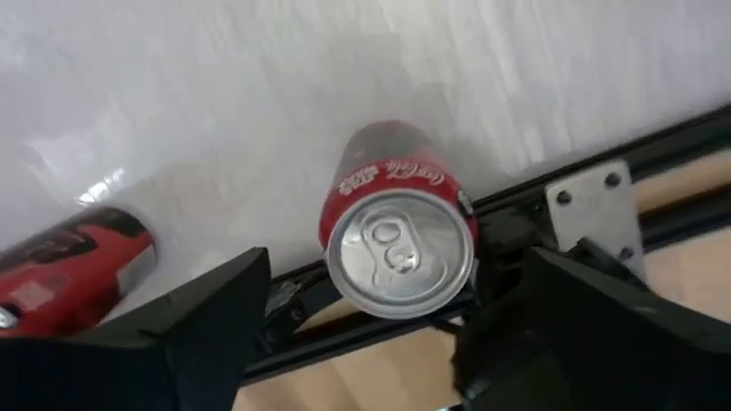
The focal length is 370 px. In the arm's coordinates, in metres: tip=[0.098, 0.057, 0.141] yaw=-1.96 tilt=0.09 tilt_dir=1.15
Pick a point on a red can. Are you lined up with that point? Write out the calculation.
Red can: pixel (399, 238)
Going straight down, the gripper lands at: (401, 229)
Offset right in the image ≈ -0.001 m
Offset up in the image ≈ -0.004 m
Image right, in the arm's axes = (cos(yaw), sin(yaw)) = (cos(-1.96), sin(-1.96)) = (-0.379, -0.925)
Image up, in the arm's axes = (-sin(yaw), cos(yaw)) = (0.925, -0.379)
Move = offset right × image right + offset up × image up = -0.001 × (-0.379, -0.925) + (-0.004) × (0.925, -0.379) = (-0.003, 0.002) m
New position = tip + move = (0.098, 0.057) + (-0.003, 0.002) = (0.095, 0.059) m
Distance to move = √((-0.003)² + 0.002²) = 0.004 m
Lined up (within 0.02 m)? 0.004 < 0.02, so yes
